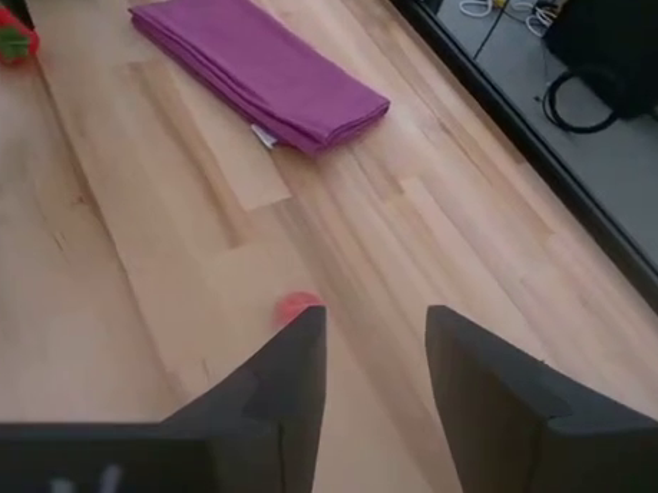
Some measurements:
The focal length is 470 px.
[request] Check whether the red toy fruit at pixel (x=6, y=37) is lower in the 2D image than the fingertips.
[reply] no
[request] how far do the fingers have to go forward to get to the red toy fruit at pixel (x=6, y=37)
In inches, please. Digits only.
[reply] 11.0
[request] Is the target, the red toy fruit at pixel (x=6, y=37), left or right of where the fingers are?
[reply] left
